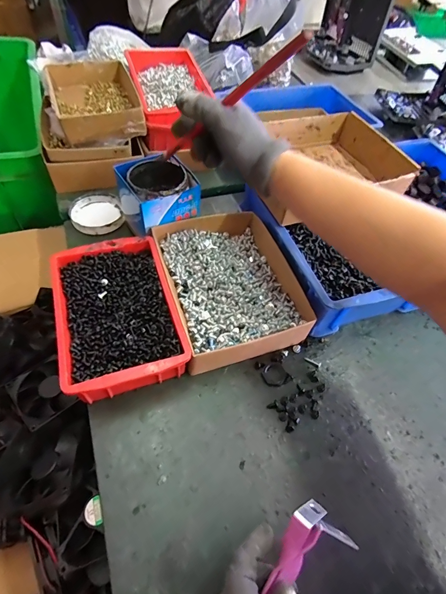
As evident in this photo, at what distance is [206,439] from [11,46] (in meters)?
1.13

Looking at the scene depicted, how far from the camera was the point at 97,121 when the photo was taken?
0.51 metres

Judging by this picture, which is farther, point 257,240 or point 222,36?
point 222,36

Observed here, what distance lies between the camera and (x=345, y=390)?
0.40m

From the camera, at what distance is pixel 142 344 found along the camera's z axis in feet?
1.20

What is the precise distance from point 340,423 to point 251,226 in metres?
0.31

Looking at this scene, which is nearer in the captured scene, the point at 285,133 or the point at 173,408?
the point at 173,408

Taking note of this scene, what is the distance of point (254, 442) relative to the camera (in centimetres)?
35.5

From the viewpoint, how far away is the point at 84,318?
1.252 ft

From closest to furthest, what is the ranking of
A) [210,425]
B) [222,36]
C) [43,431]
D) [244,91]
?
[244,91]
[210,425]
[43,431]
[222,36]

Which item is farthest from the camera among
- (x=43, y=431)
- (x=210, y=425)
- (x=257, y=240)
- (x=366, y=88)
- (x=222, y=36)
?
(x=366, y=88)

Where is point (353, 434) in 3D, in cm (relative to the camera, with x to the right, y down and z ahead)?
(15.2, 16.1, 36.9)

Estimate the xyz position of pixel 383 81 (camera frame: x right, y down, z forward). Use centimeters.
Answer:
(51.5, -68.9, 103.4)

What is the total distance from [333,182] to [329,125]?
0.33 meters

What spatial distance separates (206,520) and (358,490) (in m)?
0.16

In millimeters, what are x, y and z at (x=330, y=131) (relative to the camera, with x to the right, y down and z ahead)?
(184, -284, 553)

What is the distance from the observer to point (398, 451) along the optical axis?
0.36 metres

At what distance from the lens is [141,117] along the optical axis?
1.754ft

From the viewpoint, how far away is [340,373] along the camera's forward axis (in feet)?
1.35

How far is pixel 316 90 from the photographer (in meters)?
0.73

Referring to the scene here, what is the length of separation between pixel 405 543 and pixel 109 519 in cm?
29.1

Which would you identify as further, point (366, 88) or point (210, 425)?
point (366, 88)

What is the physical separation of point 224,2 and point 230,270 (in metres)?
0.68
